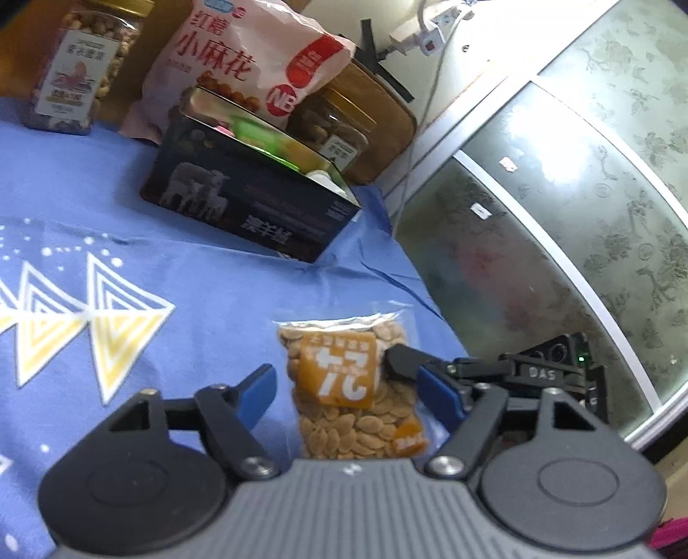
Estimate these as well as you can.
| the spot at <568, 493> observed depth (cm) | 4 |
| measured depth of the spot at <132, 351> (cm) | 14 |
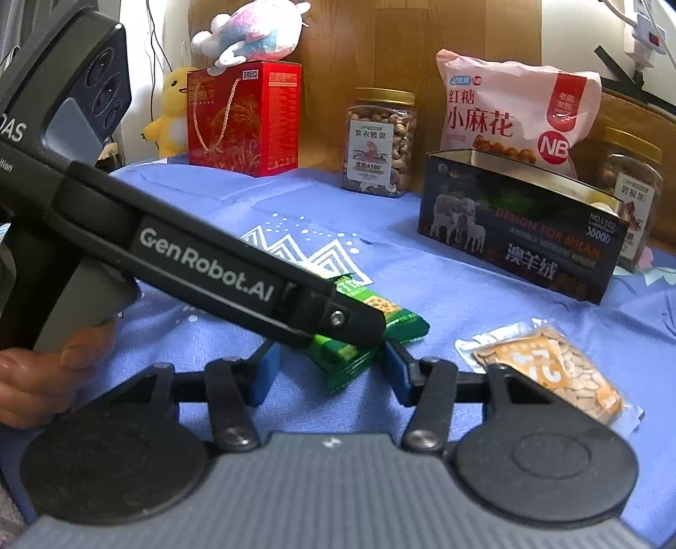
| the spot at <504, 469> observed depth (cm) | 4 |
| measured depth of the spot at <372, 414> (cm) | 13 |
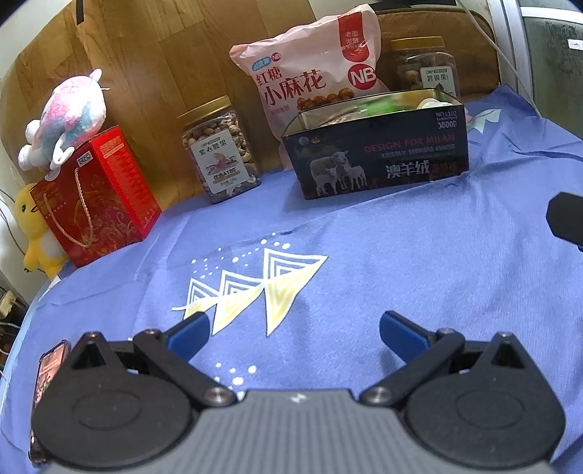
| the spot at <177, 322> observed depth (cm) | 22 |
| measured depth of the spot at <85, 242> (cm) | 39 |
